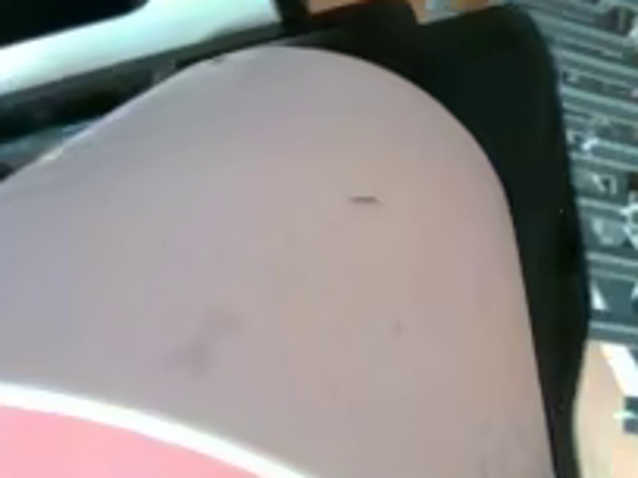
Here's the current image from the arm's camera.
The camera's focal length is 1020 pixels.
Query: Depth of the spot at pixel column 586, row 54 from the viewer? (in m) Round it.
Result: 0.55 metres.
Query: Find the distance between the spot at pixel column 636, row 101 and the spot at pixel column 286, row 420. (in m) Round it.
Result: 0.45 metres.
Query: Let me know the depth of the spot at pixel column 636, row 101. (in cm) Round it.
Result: 48 centimetres.
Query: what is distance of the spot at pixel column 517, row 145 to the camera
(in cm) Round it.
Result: 16 centimetres.
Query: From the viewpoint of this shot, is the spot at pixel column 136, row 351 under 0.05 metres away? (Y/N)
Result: N.
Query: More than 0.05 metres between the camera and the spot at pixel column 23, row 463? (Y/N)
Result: Y.
